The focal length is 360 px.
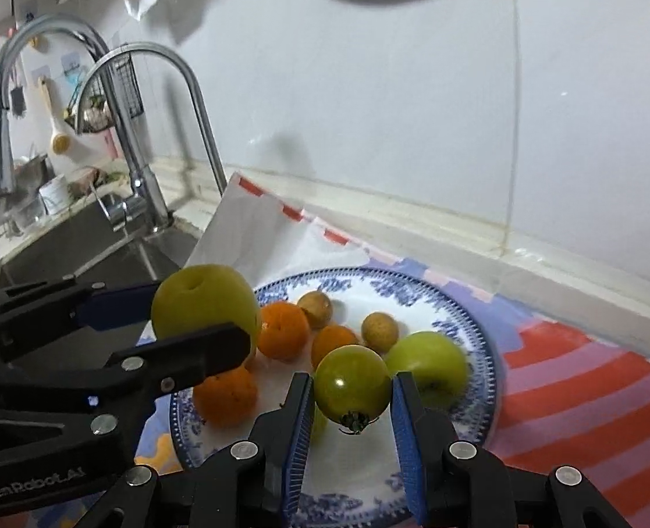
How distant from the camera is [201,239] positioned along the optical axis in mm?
303

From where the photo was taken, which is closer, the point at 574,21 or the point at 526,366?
the point at 574,21

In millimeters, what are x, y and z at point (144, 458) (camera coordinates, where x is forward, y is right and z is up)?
(198, -128, -130)

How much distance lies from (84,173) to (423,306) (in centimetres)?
101.0

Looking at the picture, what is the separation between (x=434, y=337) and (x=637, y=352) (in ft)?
0.537

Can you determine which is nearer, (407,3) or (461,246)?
(407,3)

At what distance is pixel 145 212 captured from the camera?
513 millimetres

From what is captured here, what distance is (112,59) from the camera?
0.227 m

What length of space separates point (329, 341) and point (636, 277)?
21.8 cm

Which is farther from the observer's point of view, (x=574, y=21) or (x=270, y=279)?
(x=270, y=279)

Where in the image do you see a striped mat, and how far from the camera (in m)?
(608,409), 0.163 m

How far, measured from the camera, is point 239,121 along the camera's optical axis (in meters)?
0.406

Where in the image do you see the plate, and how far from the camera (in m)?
(463,316), 0.243 m

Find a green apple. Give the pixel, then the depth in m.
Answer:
(428, 368), 0.178 m

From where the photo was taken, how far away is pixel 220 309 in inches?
5.54

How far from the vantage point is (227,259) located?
324 mm

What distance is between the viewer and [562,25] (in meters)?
0.137

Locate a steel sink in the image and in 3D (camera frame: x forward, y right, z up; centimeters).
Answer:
(74, 264), at (53.0, -45.1, 0.6)

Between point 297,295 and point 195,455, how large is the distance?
0.155m

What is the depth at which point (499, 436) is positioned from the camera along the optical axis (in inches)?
6.87

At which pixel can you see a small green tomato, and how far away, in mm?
(352, 382), 110 mm

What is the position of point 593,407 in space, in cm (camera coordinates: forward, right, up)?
(16.8, 17.1, -9.0)
